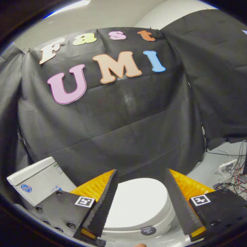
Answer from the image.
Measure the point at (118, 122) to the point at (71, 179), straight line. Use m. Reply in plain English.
Taking depth into account, the point at (118, 122) and the point at (71, 179) are 0.605 metres apart.
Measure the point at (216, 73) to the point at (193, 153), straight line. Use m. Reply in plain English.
Taking depth into account, the point at (216, 73) and the point at (193, 153) are 0.955 metres apart.
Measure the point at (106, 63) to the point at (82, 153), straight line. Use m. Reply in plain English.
Taking depth into account, the point at (106, 63) and the point at (82, 153) are 0.761 metres apart.
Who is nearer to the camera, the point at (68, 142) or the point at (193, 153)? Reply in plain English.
Of the point at (68, 142) and the point at (193, 153), the camera is closer to the point at (68, 142).
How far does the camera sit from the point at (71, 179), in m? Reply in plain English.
Measured from the camera, the point at (71, 179) is 0.663 metres away.
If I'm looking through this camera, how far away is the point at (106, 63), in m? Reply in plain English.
The depth at the point at (106, 63) is 0.748 metres.
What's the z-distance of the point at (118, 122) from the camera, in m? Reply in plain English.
Along the camera's viewing axis, the point at (118, 122) is 0.776 metres out.
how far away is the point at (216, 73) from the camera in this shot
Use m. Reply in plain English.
The depth at the point at (216, 73) is 0.694 metres.
